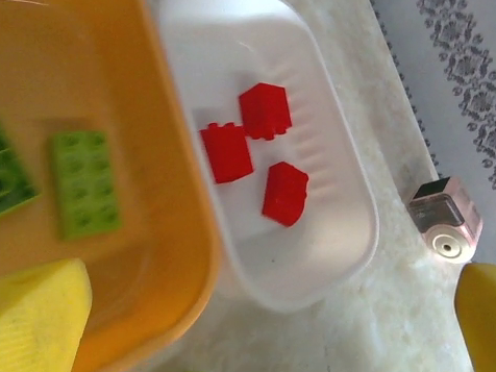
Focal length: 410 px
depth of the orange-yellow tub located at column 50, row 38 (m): 0.28
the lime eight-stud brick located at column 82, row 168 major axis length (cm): 6
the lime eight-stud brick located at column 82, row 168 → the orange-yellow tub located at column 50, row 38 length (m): 0.10
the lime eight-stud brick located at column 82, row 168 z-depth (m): 0.24
